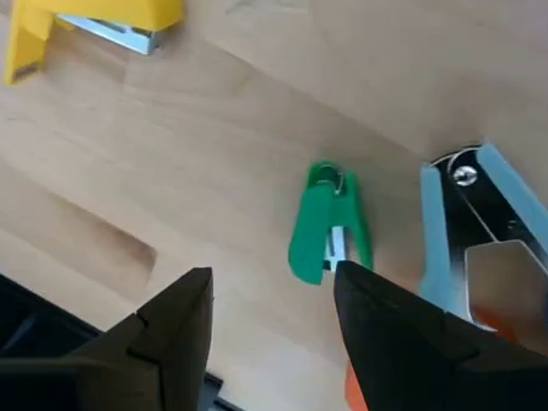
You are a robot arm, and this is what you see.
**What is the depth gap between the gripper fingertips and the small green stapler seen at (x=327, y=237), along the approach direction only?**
approximately 1.7 cm

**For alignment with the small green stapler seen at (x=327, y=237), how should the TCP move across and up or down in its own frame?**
right 1.9 cm, then up 0.5 cm

